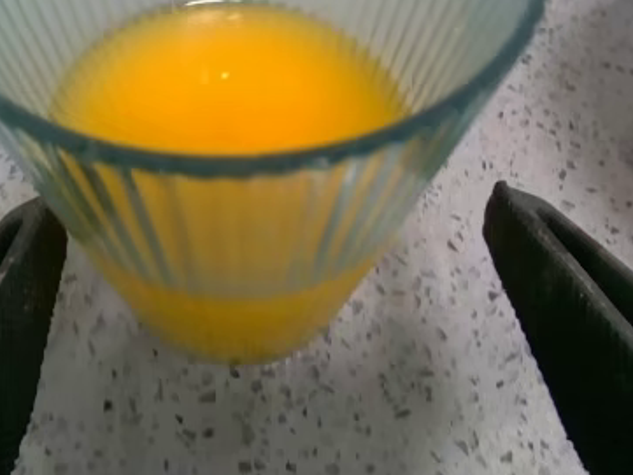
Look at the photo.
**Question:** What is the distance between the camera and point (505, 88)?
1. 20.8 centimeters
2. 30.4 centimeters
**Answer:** 1.

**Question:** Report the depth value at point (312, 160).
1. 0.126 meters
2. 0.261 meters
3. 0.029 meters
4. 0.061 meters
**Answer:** 4.

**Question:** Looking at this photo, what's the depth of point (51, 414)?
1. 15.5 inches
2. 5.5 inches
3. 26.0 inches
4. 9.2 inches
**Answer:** 2.

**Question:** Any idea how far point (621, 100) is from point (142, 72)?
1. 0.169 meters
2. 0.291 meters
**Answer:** 1.

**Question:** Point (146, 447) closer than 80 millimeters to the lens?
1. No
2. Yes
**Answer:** 1.

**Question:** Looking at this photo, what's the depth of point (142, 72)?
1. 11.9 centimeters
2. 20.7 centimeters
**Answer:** 1.

